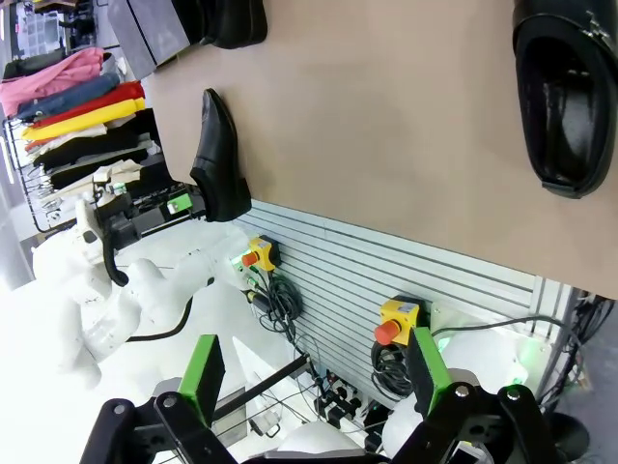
Q: Please report the distance between the lens and the stand at column 145, row 34. Report lengths in mm.
A: Close to 661 millimetres.
Q: So how far away from us is the spot at column 464, row 337 in this picture, in mm?
A: Its depth is about 548 millimetres.
Q: Using depth, how far is the spot at column 129, row 101 from the stand at column 145, row 34, in mm?
A: About 1251 millimetres apart.
Q: I need the actual distance from the spot at column 464, row 337 to the spot at column 229, row 314, not the on-screen one. Report lengths in mm.
A: approx 1130 millimetres
Q: depth check: the spot at column 129, row 101 vs the spot at column 507, row 33, which is farther
A: Farther: the spot at column 129, row 101
Q: does the spot at column 323, row 89 sit further than 870 millimetres away from the lens
A: no
